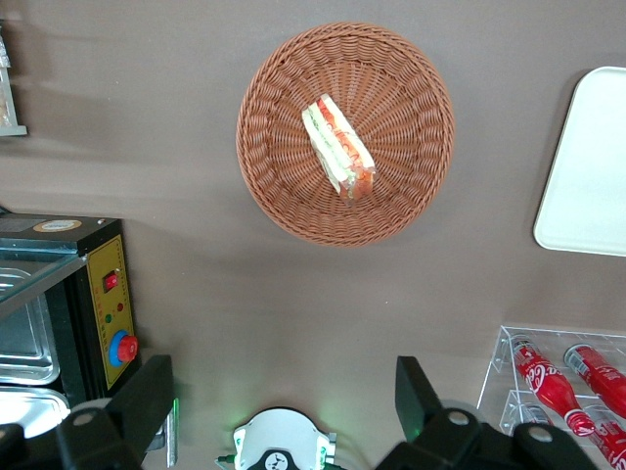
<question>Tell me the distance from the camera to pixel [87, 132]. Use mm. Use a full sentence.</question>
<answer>Measured from the camera, pixel [87, 132] is 572 mm away.</answer>
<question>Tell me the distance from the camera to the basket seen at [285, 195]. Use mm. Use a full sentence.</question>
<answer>Measured from the camera, the basket seen at [285, 195] is 571 mm away.</answer>
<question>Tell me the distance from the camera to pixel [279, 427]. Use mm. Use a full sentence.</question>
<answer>Measured from the camera, pixel [279, 427] is 682 mm away.</answer>
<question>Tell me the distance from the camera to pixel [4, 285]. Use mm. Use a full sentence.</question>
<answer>Measured from the camera, pixel [4, 285] is 468 mm away.</answer>
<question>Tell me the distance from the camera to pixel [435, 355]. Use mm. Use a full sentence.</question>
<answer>Measured from the camera, pixel [435, 355] is 681 mm away.</answer>
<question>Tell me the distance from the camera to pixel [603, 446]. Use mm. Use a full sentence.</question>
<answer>Measured from the camera, pixel [603, 446] is 563 mm away.</answer>
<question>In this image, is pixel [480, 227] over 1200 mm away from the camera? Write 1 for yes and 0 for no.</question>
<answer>0</answer>
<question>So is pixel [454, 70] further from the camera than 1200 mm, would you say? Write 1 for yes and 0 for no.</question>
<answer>0</answer>
